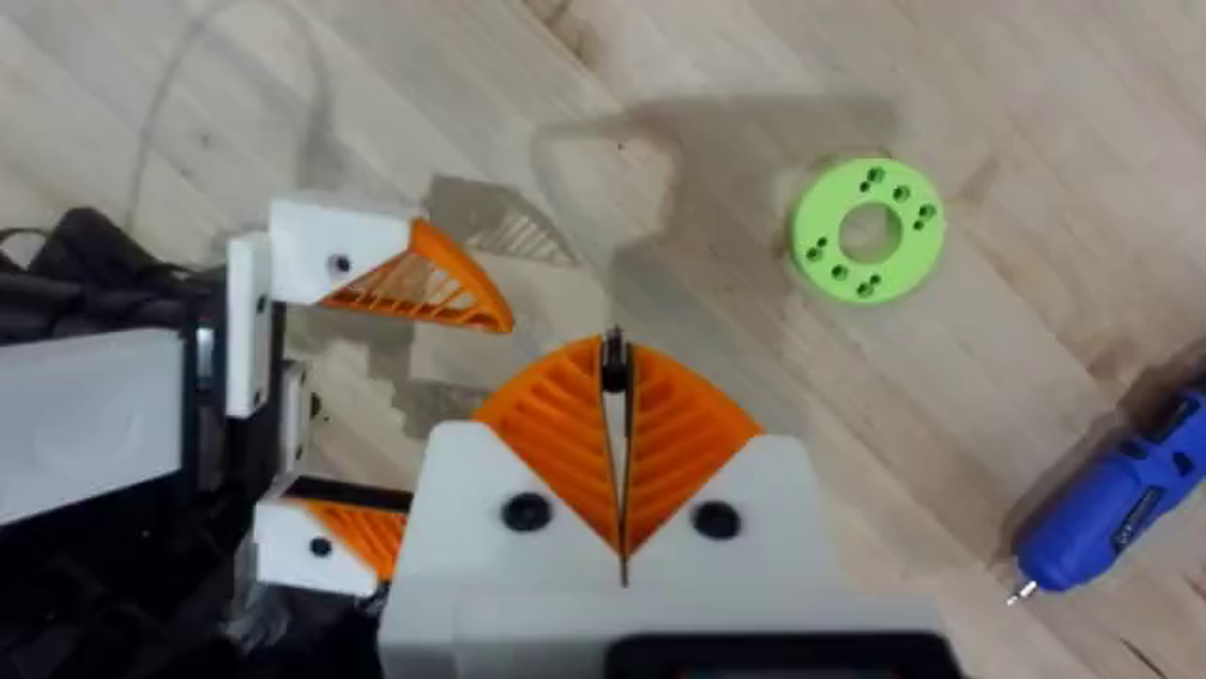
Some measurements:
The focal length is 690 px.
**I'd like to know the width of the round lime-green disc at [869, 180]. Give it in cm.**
8.6cm

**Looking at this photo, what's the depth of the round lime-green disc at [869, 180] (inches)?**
16.2in

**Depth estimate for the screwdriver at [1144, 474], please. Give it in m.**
0.423m

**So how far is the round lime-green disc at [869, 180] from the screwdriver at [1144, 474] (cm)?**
24.9cm

